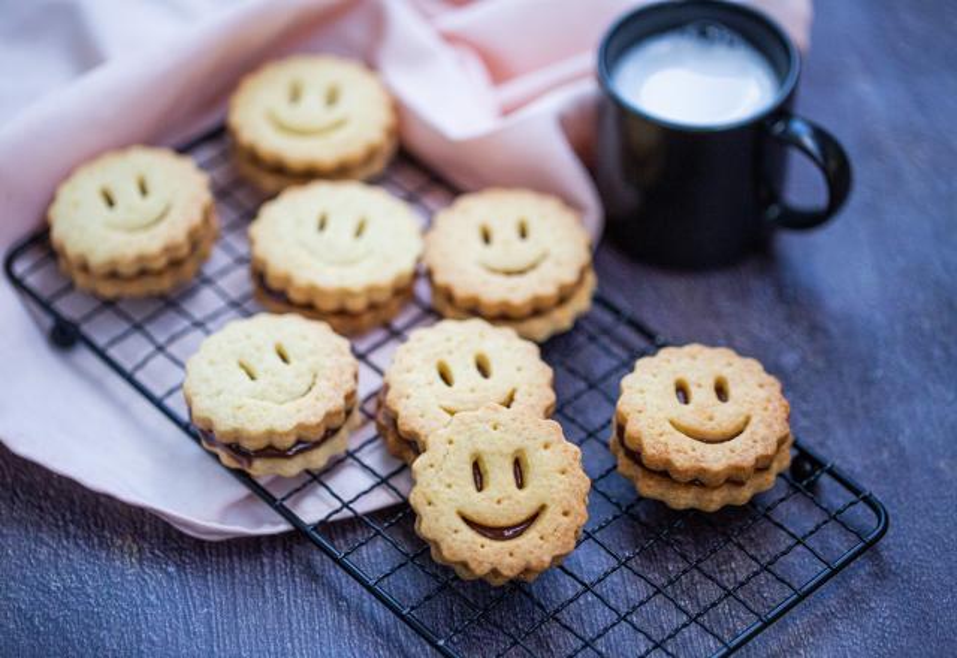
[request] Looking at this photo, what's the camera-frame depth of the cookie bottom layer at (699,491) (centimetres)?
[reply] 69.2 centimetres.
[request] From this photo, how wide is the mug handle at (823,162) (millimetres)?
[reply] 32 millimetres.
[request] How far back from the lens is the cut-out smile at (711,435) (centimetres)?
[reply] 69.0 centimetres.
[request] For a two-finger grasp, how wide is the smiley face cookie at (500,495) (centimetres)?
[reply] 6.0 centimetres.
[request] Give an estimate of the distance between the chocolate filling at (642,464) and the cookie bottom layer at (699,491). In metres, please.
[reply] 0.023 metres.
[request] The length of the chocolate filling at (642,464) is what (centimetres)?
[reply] 5.5 centimetres.
